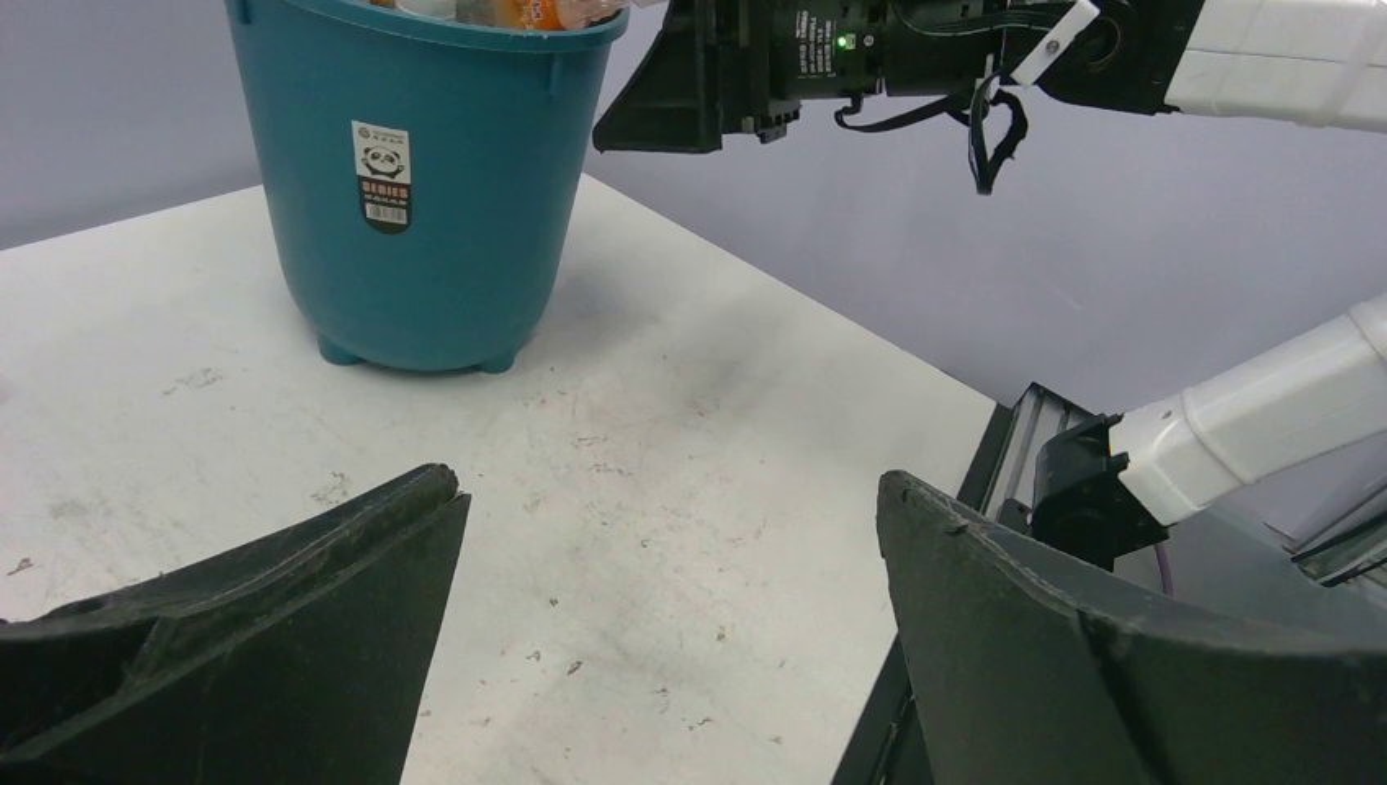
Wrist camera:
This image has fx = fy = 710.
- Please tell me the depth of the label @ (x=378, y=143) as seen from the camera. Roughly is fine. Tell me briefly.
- The depth is 0.39 m.
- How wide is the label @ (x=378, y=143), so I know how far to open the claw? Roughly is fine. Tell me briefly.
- Best guess: 0.03 m.
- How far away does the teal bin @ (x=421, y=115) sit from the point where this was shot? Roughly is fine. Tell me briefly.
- Approximately 0.38 m.
